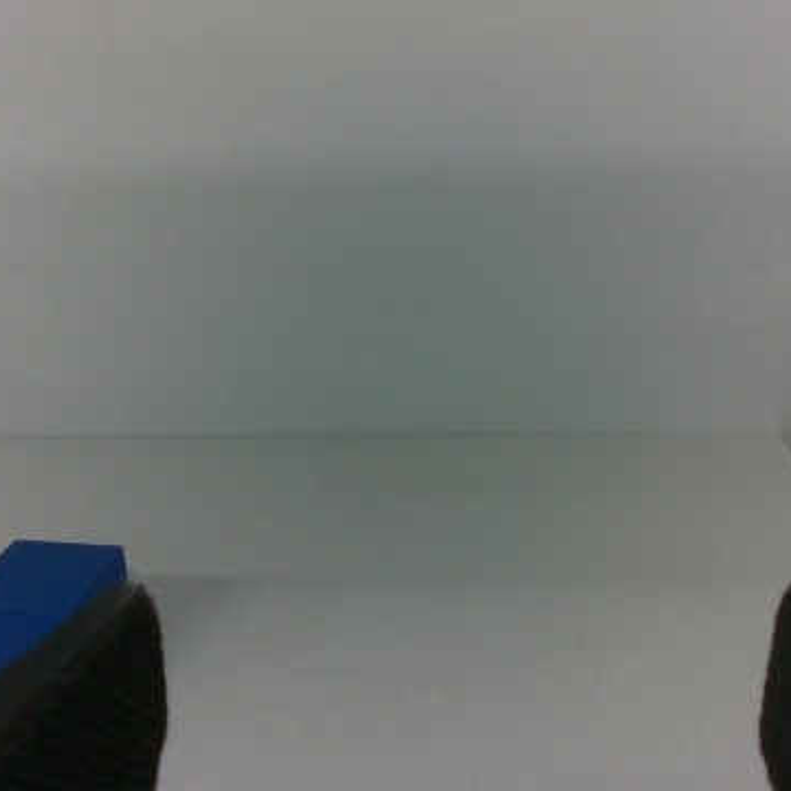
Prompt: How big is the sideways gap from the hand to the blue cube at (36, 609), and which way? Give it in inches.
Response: Left by 6.0 inches.

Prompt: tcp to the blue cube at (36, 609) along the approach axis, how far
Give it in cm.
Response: 23.3 centimetres.

